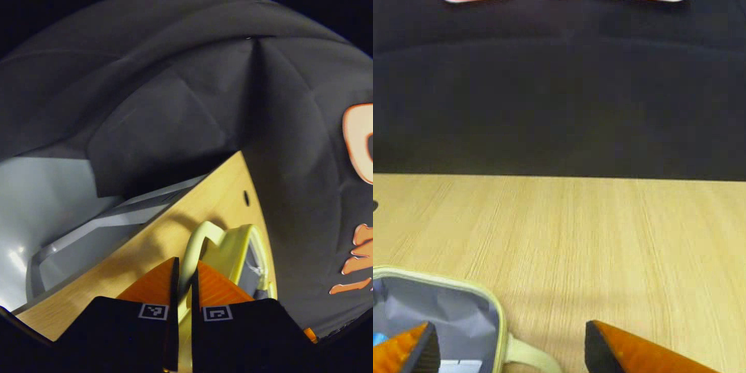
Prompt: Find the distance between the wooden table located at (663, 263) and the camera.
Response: 17.9 in

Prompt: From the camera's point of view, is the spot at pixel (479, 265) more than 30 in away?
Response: nope

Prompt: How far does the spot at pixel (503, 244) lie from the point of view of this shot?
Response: 19.1 in

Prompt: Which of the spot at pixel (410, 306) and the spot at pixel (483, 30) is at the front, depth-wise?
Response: the spot at pixel (410, 306)

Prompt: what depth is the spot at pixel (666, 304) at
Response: 15.4 in

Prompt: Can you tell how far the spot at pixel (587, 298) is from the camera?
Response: 15.8 in

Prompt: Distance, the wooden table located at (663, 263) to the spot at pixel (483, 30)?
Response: 18.5 in

